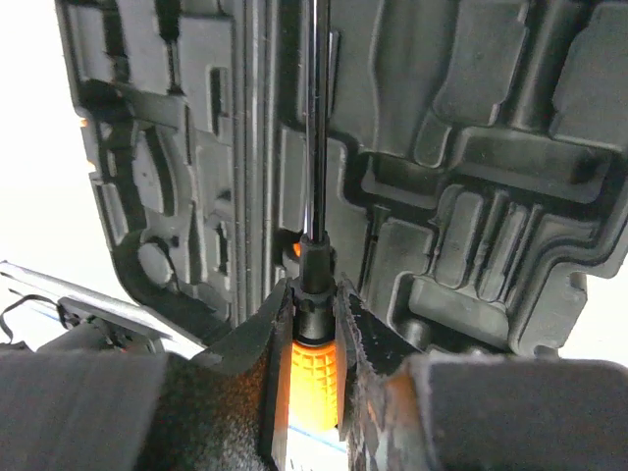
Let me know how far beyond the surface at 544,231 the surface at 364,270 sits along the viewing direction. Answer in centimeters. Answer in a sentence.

The surface at 364,270 is more remote from the camera than the surface at 544,231 by 5.2 centimetres.

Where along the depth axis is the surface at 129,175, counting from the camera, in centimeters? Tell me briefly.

The surface at 129,175 sits 27.1 centimetres from the camera.

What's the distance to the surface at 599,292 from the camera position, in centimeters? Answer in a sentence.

Relative to the camera, the surface at 599,292 sits at a depth of 15.5 centimetres.

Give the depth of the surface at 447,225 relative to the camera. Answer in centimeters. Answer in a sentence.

The camera is separated from the surface at 447,225 by 15.5 centimetres.

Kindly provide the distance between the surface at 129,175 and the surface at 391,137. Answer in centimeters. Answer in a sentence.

Going straight from the surface at 129,175 to the surface at 391,137 covers 19.8 centimetres.

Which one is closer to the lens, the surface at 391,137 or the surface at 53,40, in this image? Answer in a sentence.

Looking at the surface at 391,137 and the surface at 53,40, the camera sits closer to the surface at 391,137.

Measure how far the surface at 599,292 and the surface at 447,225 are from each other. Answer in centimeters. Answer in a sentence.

distance from the surface at 599,292 to the surface at 447,225 is roughly 6.8 centimetres

